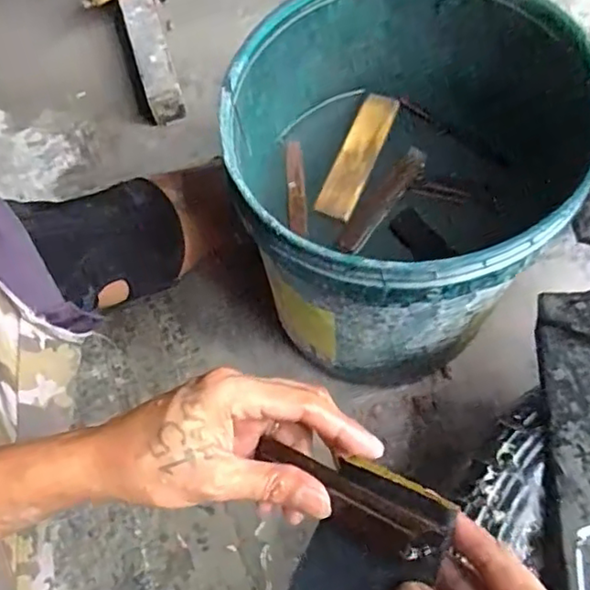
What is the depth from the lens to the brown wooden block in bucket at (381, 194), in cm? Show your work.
Opposite edges: (419, 150), (341, 251)
Real size across the view ≈ 12.7 cm
Apparent size = √((419 - 341)² + (251 - 150)²) = 128 px
Focal length ≈ 620 px
Distance = focal length × real size / apparent size = 620 × 12.7 / 128 = 61.5 cm
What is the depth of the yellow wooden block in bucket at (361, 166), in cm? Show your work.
Opposite edges: (385, 96), (329, 217)
Real size across the view ≈ 13.7 cm
Apparent size = √((385 - 329)² + (217 - 96)²) = 133 px
Distance = focal length × real size / apparent size = 620 × 13.7 / 133 = 63.9 cm
